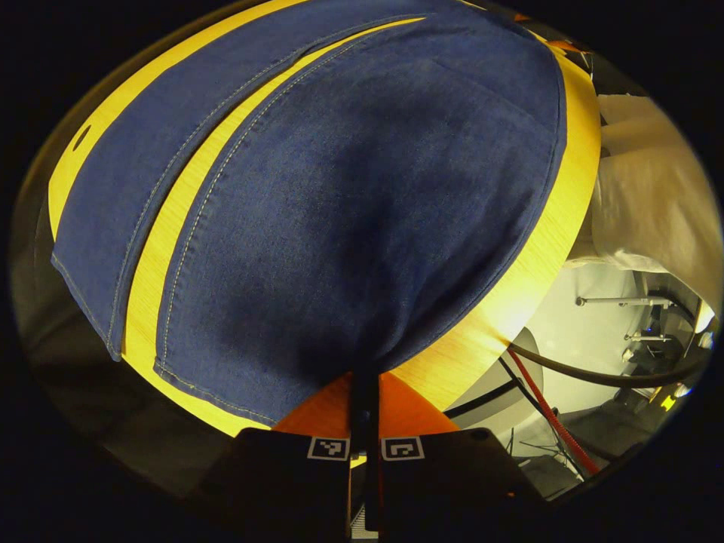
Looking at this photo, what's the depth of pixel (x=473, y=293)?
1) 3 cm
2) 6 cm
3) 12 cm
3)
Give the depth of pixel (x=397, y=259) relative to the camera.
1) 39 cm
2) 12 cm
3) 26 cm
4) 18 cm
2)
Could you estimate how far pixel (x=186, y=343) is from the camera?
1) 12 cm
2) 8 cm
1)
What's the depth to pixel (x=405, y=142)?
1) 3 cm
2) 11 cm
3) 21 cm
4) 6 cm
2)
What is the distance between the camera and pixel (x=482, y=112)?
1) 6 cm
2) 11 cm
2)
Estimate depth: pixel (x=491, y=144).
1) 11 cm
2) 17 cm
3) 7 cm
1)
Pixel (x=405, y=142) from pixel (x=473, y=293), distance?
1) 22 cm
2) 10 cm
2)
